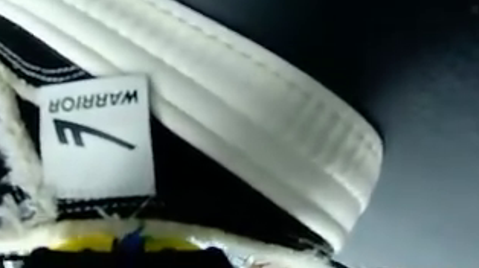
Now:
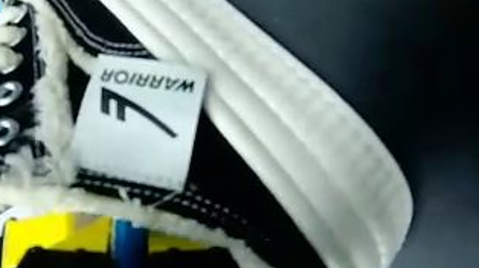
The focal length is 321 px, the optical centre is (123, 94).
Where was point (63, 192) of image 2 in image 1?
[52, 228]
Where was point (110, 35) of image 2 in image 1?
[45, 62]
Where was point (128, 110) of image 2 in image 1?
[84, 134]
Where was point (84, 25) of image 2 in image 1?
[17, 56]
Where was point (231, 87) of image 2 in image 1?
[172, 85]
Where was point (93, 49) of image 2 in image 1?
[34, 79]
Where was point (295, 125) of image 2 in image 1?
[242, 104]
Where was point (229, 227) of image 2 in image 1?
[205, 219]
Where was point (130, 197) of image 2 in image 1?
[110, 214]
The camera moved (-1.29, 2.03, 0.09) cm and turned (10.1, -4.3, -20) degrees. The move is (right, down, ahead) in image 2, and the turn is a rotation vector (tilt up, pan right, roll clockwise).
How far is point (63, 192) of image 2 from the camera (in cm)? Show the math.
In image 1: (52, 228)
Lens distortion: too large to triangulate
Depth by eye ~ 8.1 cm
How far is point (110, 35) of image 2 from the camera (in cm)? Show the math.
In image 1: (45, 62)
Lens distortion: small
With the camera's turn undone = (45, 62) rotated by (-10.1, 4.3, 20) degrees = (76, 98)
Parallax in y = 98 - 35 = 63 px
Pixels from centre = 98 - 94 = 4 px
Depth = (focal length * move down - pixels from centre * move ahead) / parallax = (321 * 2.03 - 4 * 0.09) / 63 = (651.63 - 0.36) / 63 = 651.27 / 63 = 10.3 cm
